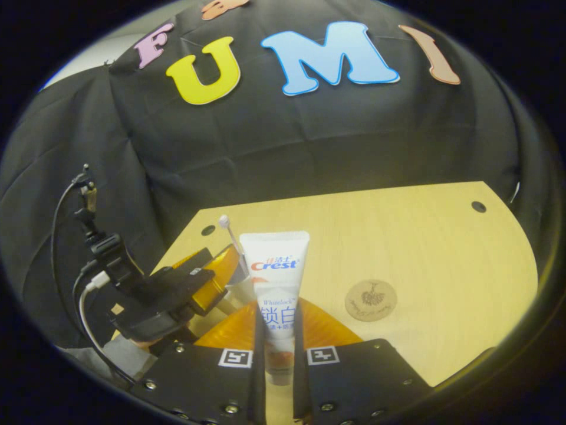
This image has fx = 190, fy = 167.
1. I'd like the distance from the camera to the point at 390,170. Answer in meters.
It's 0.541m away.
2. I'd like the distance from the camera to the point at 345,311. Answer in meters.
It's 0.268m away.
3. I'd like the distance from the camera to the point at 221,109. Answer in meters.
It's 0.581m away.
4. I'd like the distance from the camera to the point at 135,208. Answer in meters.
It's 0.772m away.
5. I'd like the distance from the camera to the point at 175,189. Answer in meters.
It's 0.847m away.
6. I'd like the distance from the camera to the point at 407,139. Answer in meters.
It's 0.454m away.
